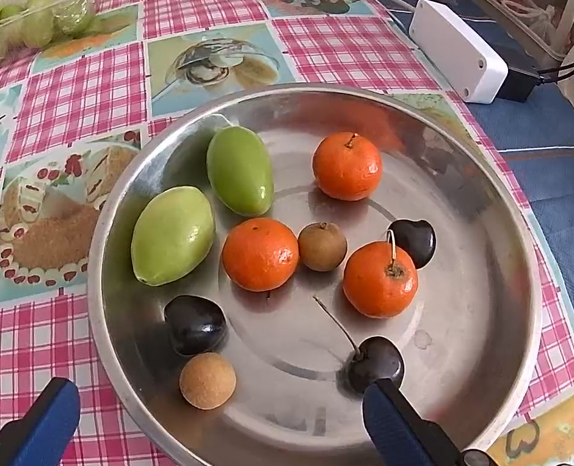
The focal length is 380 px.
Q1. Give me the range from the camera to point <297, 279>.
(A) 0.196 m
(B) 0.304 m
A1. (A) 0.196 m

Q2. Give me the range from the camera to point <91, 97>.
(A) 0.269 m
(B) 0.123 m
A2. (A) 0.269 m

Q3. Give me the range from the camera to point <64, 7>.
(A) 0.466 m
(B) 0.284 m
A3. (B) 0.284 m

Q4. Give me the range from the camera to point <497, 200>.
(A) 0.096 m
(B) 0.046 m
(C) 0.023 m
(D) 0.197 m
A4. (D) 0.197 m

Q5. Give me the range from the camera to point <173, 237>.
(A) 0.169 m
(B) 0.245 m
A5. (A) 0.169 m

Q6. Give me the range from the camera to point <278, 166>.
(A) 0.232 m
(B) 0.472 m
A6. (A) 0.232 m

